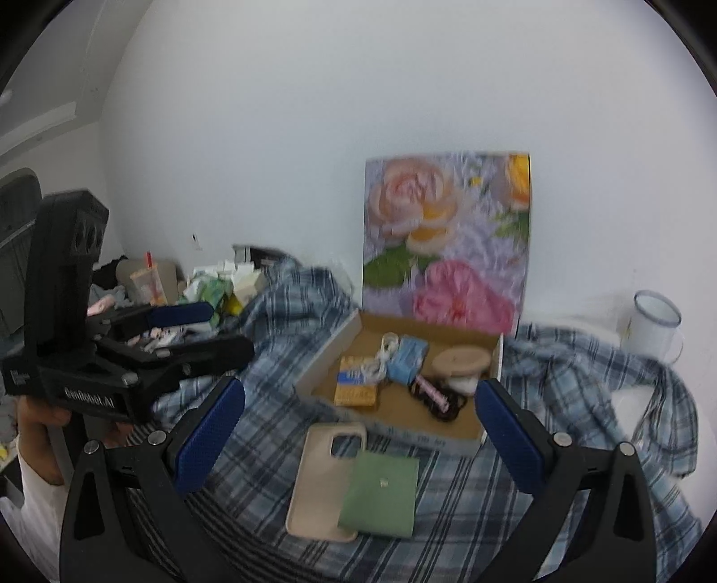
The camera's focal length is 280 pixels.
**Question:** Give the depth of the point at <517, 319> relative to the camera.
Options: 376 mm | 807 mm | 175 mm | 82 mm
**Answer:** 376 mm

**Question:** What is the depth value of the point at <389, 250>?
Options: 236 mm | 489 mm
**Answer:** 489 mm

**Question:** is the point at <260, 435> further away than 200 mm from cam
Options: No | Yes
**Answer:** Yes

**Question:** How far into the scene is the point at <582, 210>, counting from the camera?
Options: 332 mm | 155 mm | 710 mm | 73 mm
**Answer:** 332 mm

